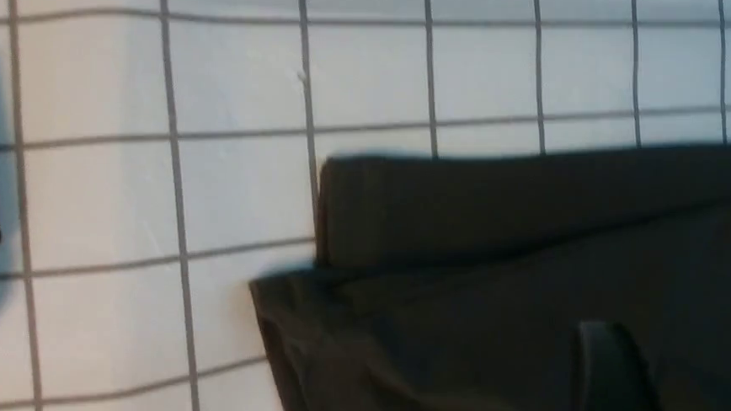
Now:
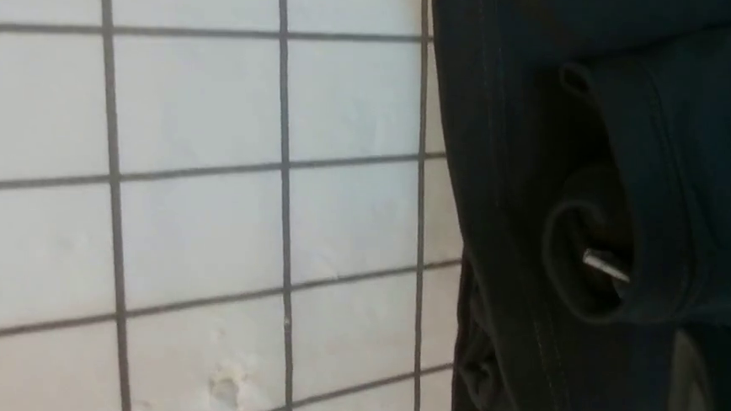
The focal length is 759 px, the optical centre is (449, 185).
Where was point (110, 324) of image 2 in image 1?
out of view
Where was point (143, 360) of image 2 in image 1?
out of view
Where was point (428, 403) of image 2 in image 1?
out of view
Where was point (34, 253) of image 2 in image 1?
out of view
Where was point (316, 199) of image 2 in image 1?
out of view
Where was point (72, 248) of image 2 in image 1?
out of view
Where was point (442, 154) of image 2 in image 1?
out of view
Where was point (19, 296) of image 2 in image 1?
out of view
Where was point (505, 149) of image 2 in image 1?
out of view
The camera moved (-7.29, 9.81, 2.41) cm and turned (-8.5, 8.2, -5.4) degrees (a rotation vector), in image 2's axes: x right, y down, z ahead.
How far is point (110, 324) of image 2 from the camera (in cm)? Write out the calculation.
Same point in image 1: out of view, so can't triangulate
Estimated depth ≈ 20.0 cm
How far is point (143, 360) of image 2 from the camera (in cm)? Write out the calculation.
Same point in image 1: out of view, so can't triangulate
Estimated depth ≈ 20.7 cm
